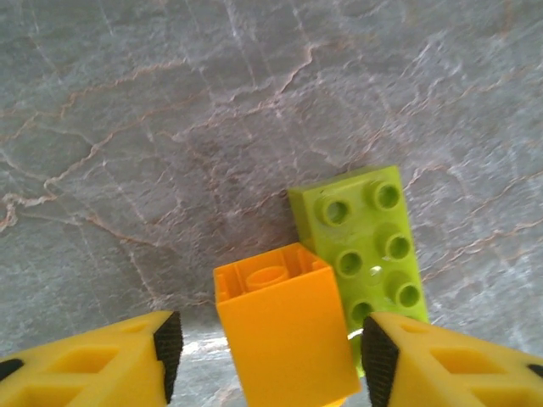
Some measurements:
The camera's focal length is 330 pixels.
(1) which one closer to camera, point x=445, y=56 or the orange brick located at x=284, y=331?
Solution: The orange brick located at x=284, y=331
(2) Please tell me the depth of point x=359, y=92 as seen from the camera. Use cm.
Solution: About 11.7 cm
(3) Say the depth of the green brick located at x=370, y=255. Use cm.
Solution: About 10.2 cm
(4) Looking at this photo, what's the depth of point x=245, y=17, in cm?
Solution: About 10.7 cm
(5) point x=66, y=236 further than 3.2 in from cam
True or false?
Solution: True
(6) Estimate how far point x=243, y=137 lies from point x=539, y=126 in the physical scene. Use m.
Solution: About 0.119 m
